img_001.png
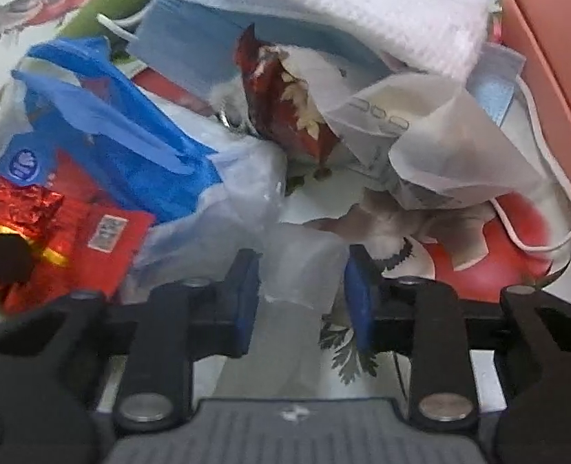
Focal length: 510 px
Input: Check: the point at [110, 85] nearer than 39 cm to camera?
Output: yes
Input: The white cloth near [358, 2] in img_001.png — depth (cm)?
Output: 19.0
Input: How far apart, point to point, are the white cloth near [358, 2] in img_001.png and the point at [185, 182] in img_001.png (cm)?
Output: 10.1
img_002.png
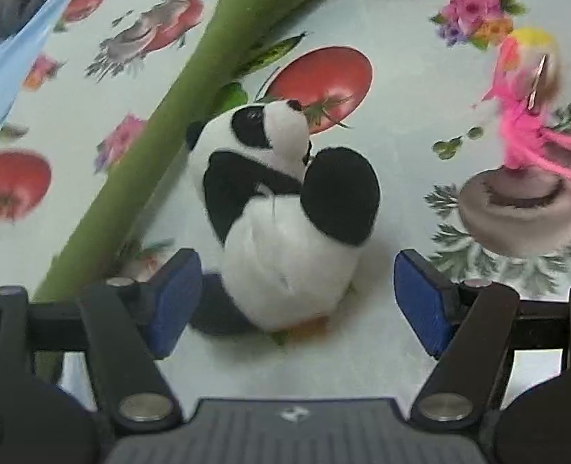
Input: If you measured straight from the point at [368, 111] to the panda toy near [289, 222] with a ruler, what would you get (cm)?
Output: 11.0
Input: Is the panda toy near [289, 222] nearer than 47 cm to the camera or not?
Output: yes
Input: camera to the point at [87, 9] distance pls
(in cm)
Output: 49.7
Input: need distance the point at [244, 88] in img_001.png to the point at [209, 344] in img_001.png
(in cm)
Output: 14.0
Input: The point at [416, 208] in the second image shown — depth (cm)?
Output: 23.2
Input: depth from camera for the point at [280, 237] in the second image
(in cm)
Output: 19.1
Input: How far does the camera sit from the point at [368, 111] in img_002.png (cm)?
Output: 27.1
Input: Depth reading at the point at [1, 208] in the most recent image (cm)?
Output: 35.2
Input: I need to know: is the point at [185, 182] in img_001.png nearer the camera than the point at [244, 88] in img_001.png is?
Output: yes
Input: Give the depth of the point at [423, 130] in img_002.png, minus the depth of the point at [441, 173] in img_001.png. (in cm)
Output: 7.6
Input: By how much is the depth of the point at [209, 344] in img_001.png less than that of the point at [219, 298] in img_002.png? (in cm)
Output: 12.5
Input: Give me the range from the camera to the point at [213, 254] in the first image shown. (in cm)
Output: 16.7
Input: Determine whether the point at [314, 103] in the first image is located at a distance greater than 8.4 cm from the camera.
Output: yes
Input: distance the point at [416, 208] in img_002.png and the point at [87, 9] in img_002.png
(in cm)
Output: 44.9
